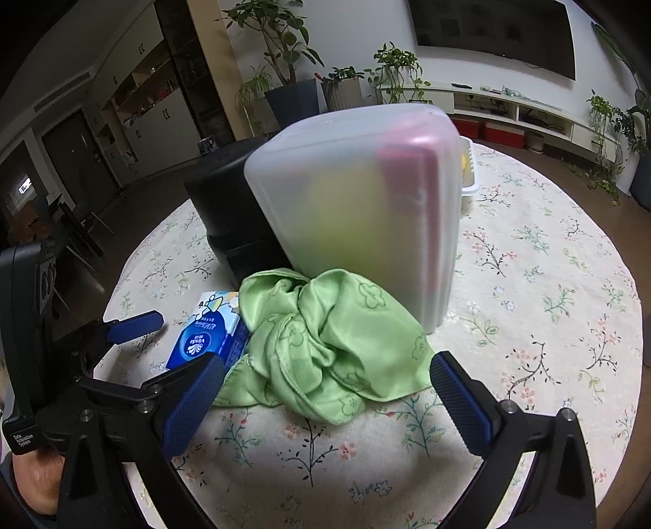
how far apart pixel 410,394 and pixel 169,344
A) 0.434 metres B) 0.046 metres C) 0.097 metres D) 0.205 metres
D)
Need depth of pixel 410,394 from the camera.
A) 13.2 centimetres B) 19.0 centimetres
A)
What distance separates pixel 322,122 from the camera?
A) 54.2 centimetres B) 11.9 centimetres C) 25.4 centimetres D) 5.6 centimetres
B)
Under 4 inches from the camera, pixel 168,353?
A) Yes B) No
B)
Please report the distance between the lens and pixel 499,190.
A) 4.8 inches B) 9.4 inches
B)
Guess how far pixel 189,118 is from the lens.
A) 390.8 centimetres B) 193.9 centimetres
B)
